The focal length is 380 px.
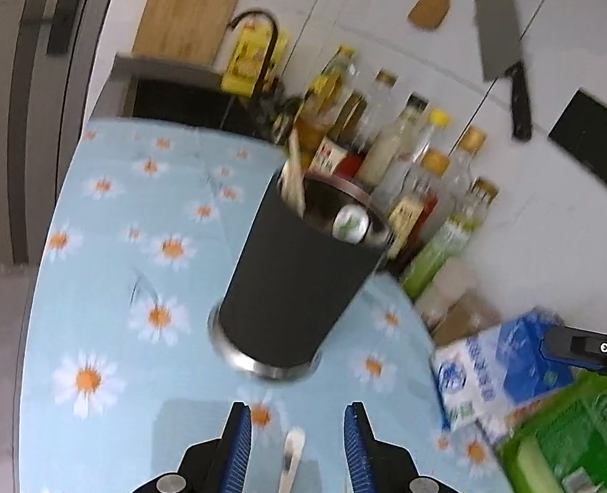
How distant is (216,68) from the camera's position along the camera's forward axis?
1090mm

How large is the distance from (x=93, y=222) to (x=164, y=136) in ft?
1.03

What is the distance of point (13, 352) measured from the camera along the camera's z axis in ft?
3.30

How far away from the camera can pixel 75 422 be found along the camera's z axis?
22.5 centimetres

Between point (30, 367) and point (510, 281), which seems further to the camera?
point (510, 281)

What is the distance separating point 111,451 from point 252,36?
112.0cm

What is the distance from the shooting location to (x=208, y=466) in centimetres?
7.9

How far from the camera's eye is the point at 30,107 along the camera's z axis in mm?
941

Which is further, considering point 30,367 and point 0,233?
point 0,233

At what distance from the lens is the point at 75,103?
100.4 centimetres

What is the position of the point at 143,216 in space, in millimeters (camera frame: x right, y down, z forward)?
(-199, -43, 452)

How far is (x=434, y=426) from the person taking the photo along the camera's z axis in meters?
0.36

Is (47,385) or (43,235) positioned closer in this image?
(47,385)

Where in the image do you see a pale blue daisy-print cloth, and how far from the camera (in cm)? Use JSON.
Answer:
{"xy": [100, 339], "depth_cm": 29.3}

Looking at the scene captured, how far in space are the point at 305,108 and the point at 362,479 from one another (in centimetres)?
75.7

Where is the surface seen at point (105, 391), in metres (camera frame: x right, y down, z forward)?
(-0.158, 0.109, 0.257)

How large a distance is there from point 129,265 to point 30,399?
0.601 feet

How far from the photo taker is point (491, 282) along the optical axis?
0.48 meters
